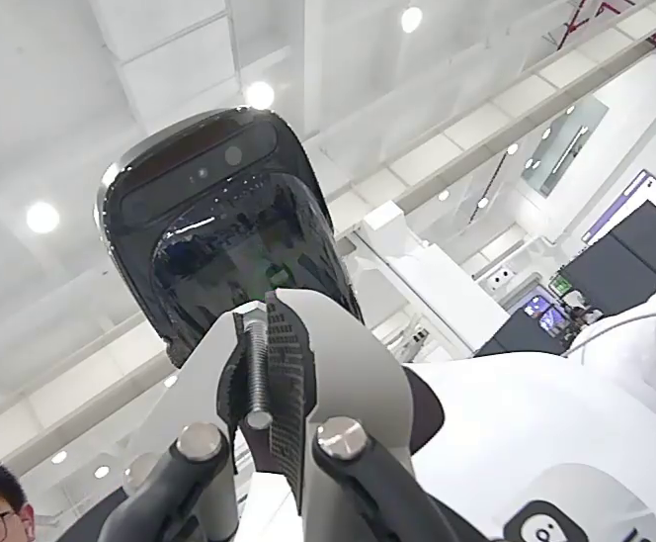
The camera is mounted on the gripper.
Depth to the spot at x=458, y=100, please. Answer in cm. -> approx. 573.8 cm
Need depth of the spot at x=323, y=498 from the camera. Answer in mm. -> approx. 80 mm
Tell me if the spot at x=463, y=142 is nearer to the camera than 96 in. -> no
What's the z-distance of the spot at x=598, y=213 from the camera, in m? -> approx. 6.109 m
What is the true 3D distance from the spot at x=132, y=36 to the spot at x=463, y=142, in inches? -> approx. 140.1 in
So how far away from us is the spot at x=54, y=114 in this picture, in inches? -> approx. 125.2 in
